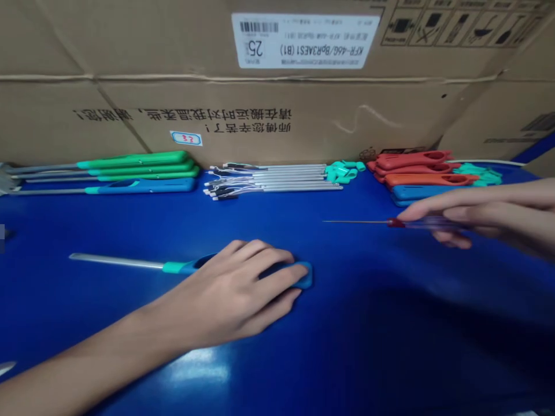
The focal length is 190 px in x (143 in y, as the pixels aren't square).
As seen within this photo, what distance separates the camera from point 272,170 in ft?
1.129

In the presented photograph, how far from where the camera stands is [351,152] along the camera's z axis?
347mm

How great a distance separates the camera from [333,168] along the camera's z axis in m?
0.345

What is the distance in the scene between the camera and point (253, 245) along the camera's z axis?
178 millimetres

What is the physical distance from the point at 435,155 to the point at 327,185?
0.700ft

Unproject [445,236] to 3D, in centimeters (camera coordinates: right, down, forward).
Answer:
(13.1, 2.9, 14.2)

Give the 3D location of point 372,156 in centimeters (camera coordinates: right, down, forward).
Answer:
(18.4, -13.1, 35.4)

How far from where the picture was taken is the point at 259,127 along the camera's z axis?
0.284 metres

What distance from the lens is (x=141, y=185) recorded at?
30.1 cm

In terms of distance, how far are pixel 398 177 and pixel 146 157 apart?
1.312 ft

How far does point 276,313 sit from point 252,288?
0.175ft

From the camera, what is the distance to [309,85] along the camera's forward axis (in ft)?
0.759

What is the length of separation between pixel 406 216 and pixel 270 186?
0.206m

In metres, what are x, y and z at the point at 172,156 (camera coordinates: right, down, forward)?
(-0.165, -0.108, 0.296)

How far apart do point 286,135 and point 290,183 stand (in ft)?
0.339

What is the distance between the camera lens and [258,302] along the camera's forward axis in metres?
0.133

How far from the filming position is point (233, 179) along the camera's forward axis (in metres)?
0.324

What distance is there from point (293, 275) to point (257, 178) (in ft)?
0.747
